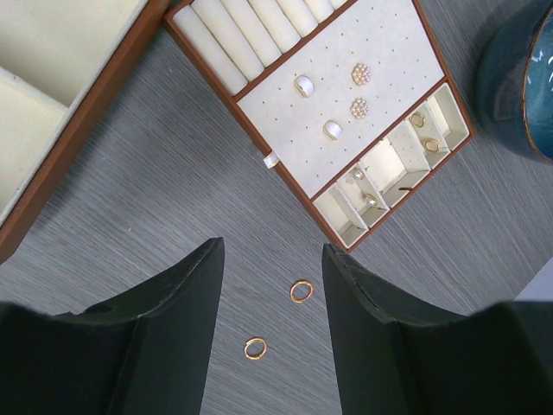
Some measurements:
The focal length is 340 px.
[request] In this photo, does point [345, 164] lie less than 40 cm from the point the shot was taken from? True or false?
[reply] True
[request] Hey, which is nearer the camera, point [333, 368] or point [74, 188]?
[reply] Point [74, 188]
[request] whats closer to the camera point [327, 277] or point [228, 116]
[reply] Point [327, 277]
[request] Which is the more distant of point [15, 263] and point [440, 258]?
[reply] Point [440, 258]
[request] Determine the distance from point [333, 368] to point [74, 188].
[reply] 28.4 cm
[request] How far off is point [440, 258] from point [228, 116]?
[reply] 26.0 cm
